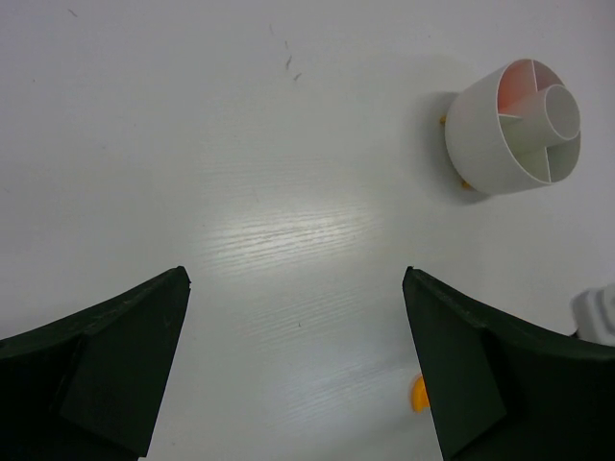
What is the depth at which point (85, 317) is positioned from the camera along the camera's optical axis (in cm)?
9.5

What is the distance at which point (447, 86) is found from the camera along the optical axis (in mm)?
495

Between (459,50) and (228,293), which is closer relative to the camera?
(228,293)

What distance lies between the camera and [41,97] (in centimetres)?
29.9

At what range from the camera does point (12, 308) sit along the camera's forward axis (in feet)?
0.900

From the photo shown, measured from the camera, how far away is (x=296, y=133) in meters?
0.391

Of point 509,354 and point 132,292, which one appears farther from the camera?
point 132,292

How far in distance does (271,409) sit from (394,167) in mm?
290

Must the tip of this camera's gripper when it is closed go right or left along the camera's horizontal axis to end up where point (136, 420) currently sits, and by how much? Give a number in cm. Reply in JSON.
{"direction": "left", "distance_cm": 4.3}

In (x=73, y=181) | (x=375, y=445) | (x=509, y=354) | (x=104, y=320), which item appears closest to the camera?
(x=509, y=354)

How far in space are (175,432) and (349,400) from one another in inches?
6.58

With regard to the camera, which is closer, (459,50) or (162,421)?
(162,421)

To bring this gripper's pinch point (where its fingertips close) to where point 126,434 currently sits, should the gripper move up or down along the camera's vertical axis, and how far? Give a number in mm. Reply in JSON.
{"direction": "down", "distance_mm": 36}

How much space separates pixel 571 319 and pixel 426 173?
0.325 meters

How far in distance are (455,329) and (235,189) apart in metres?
0.288

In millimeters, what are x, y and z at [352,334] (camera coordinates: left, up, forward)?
(-42, -108, 390)

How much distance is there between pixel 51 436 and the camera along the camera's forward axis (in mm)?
72

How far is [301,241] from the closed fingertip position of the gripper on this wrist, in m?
0.230

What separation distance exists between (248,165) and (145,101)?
0.106 metres

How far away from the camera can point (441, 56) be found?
19.59 inches

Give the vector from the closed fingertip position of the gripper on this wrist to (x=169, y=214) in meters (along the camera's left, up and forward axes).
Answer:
(0.117, 0.033, 0.180)

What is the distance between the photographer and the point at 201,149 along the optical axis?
0.348 meters

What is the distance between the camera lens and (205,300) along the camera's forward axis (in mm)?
333

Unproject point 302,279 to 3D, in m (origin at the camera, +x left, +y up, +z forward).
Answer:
(0.009, -0.048, 0.374)

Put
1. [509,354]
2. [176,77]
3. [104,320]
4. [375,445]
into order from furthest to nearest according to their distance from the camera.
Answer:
1. [375,445]
2. [176,77]
3. [104,320]
4. [509,354]

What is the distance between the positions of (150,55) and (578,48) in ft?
2.278

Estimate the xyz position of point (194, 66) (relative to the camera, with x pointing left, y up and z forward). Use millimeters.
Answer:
(111, 156, 355)
